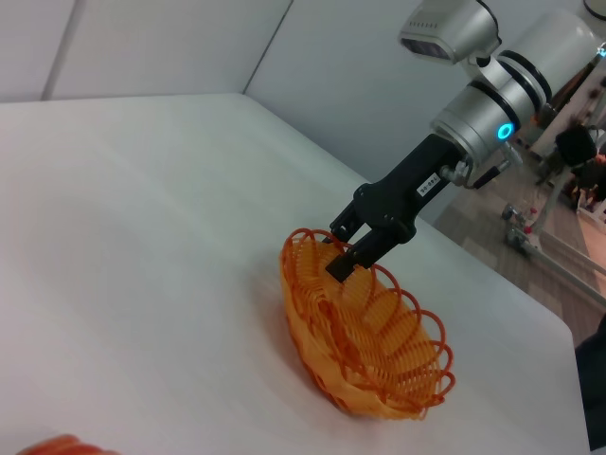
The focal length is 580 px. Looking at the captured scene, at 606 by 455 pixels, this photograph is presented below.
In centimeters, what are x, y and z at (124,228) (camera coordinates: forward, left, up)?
(44.9, 13.3, 0.1)

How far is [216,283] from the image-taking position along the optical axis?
451 mm

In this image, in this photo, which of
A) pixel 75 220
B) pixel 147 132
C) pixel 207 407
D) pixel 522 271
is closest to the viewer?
pixel 207 407

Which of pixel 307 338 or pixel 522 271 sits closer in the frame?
pixel 307 338

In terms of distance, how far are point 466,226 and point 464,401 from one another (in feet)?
9.71

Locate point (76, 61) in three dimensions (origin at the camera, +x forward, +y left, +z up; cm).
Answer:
(55.5, 21.0, 16.1)

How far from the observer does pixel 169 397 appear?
1.100ft

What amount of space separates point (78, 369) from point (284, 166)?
1.525 feet

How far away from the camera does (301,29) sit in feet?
2.85

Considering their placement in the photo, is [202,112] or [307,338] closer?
[307,338]

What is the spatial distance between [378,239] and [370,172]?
49.1 centimetres

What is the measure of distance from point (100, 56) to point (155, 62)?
91 mm

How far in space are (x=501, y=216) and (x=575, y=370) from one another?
11.197 feet

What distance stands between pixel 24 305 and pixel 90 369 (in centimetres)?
5.6

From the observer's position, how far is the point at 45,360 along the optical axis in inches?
12.33

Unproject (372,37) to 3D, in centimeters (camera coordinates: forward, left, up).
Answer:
(84.2, -11.0, 28.0)

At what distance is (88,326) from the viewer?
1.143ft

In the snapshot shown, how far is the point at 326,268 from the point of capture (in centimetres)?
46.6

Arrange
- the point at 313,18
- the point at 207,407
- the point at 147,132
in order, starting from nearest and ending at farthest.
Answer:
the point at 207,407
the point at 147,132
the point at 313,18

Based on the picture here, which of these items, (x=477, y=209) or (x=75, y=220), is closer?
(x=75, y=220)

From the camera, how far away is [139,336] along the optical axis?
1.192 ft

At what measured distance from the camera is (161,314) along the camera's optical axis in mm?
390

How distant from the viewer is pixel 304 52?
0.88 meters
